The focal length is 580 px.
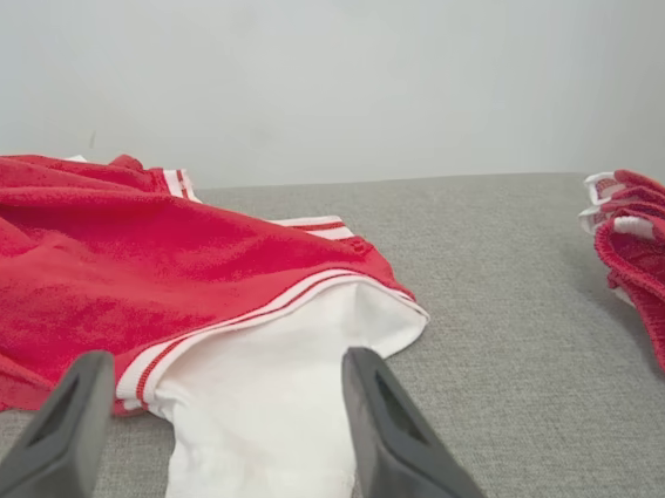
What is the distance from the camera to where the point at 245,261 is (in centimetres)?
28.8

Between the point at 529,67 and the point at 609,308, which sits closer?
the point at 609,308

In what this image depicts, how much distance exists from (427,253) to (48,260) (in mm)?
209

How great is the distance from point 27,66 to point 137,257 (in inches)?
16.32

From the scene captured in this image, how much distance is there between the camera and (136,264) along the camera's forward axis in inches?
10.77

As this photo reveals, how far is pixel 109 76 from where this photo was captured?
0.60 m

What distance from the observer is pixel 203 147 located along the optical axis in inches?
25.17

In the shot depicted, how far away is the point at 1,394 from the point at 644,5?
2.271 feet

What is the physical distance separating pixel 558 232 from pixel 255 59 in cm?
36.3

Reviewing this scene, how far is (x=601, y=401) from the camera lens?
244 mm

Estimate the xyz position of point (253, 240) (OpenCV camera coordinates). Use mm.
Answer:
(-39, -4, 290)

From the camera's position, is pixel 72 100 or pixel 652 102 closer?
pixel 72 100

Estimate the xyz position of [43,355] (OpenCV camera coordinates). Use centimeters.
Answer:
(-12.2, 4.4, 22.7)

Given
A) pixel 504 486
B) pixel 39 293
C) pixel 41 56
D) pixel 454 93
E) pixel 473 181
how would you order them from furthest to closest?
pixel 454 93 > pixel 41 56 > pixel 473 181 > pixel 39 293 > pixel 504 486

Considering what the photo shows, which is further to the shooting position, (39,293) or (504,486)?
(39,293)

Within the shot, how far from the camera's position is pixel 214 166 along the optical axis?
0.65 meters

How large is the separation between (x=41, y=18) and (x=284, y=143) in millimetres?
269

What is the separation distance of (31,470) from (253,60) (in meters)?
0.59

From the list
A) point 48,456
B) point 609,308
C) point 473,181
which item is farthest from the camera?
point 473,181

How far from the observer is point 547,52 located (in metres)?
0.66

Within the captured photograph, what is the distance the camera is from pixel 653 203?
29.1 centimetres

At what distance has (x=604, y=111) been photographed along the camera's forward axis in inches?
27.34

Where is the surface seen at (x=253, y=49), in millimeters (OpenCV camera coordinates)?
(-81, -197, 612)
